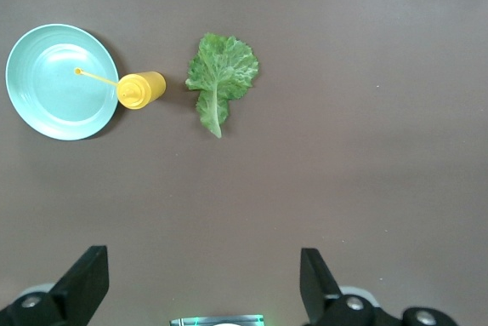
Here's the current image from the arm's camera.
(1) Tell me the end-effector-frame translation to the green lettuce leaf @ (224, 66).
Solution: Right: 6 millimeters, up: 131 millimeters and forward: 416 millimeters.
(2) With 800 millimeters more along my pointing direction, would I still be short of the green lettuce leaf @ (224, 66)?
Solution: No.
